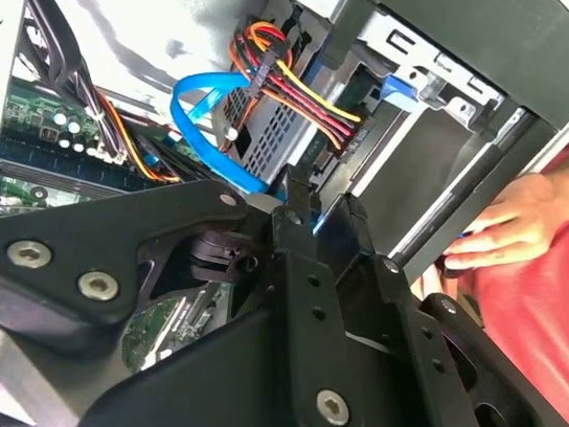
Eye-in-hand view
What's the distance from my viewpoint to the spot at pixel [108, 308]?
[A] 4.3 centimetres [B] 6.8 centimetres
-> B
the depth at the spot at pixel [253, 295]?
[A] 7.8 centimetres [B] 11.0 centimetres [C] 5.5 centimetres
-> B
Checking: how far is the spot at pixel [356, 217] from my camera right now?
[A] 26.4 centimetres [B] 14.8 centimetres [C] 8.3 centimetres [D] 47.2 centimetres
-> B
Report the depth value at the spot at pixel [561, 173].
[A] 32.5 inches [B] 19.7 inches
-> B
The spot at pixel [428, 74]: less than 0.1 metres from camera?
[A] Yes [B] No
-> B
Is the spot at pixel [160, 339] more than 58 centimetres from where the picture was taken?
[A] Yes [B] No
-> B
